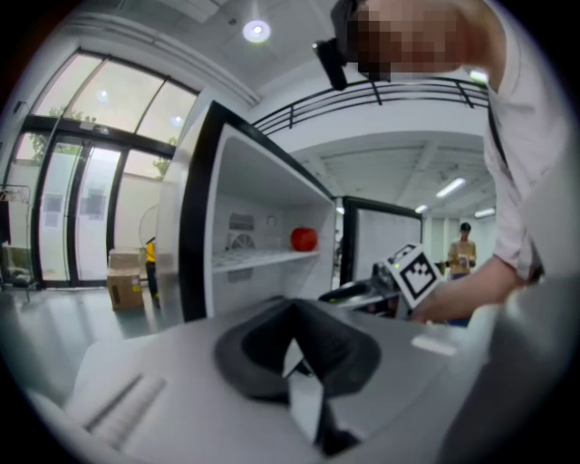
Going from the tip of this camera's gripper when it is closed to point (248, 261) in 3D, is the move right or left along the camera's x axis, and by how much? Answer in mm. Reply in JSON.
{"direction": "left", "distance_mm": 76}

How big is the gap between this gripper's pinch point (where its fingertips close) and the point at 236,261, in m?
0.13

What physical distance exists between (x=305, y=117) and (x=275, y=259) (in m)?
2.80

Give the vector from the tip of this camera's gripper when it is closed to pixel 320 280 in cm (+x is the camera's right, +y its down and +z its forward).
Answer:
(8.7, 10.7, 31.8)

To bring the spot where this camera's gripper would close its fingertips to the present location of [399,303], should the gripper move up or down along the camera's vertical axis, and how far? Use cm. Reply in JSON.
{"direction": "down", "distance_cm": 5.4}

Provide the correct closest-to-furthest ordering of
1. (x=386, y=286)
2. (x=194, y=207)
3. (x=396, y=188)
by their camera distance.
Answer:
(x=194, y=207), (x=386, y=286), (x=396, y=188)

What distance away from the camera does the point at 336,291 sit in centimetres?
24.0

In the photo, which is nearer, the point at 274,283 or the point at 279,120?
the point at 274,283

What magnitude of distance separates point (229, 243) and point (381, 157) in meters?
2.91

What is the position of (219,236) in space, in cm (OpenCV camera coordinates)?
(-18.1, 1.2, 32.2)

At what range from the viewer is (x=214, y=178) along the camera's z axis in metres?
0.11

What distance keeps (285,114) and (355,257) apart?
3066 millimetres

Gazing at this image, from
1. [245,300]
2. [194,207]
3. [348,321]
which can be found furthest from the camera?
[245,300]

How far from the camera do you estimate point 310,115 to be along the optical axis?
1997mm

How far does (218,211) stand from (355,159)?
9.156 ft

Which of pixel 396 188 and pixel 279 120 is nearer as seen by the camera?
pixel 279 120

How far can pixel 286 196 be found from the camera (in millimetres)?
344

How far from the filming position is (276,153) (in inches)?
7.27

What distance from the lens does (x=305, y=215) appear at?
466 millimetres

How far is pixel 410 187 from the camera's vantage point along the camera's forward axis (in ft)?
8.80

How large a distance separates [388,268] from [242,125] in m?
0.29

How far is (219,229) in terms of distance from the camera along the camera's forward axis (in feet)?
1.05

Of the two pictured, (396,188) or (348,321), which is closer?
(348,321)

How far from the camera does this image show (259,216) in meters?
0.43

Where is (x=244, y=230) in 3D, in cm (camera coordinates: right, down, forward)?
(-13.8, -0.3, 38.6)

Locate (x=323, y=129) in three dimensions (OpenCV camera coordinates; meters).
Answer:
(0.457, -1.485, 1.681)

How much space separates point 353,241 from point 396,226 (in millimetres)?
216
